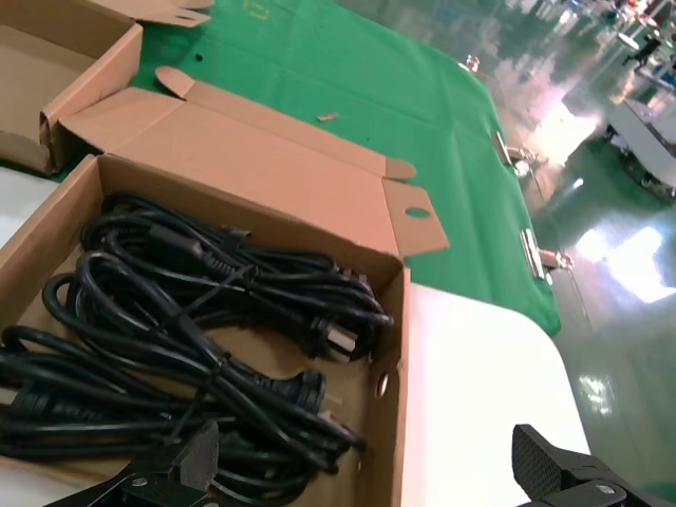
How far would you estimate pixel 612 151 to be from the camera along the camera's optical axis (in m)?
3.11

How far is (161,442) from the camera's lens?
0.22m

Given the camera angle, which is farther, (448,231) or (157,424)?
(448,231)

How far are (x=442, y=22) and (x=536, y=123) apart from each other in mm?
1289

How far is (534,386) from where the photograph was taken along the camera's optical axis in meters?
0.38

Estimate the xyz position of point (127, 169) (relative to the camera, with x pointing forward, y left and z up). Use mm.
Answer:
(295, 153, 62)

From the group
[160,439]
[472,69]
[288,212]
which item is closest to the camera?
[160,439]

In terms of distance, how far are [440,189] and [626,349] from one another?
5.904ft

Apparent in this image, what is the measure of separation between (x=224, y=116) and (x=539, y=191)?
2315mm

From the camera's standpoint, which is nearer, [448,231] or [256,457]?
[256,457]

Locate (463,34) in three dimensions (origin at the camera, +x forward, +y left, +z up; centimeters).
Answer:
(352.3, -105.5, 190.5)

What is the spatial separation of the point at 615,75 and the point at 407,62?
188.61 inches

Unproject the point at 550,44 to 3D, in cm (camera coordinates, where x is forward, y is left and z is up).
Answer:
(434.9, -223.6, 224.5)

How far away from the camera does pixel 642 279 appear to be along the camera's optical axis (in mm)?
2212

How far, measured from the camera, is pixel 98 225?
27.0 centimetres

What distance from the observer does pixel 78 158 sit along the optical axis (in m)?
0.34

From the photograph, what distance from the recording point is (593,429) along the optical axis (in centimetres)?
150.0

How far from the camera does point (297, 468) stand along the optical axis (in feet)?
0.79

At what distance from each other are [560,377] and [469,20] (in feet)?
13.92

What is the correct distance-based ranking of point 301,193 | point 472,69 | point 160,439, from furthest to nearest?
1. point 472,69
2. point 301,193
3. point 160,439

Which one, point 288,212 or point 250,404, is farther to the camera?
point 288,212

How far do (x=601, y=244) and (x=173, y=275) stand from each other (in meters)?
2.54

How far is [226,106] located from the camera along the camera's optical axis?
45.8 centimetres
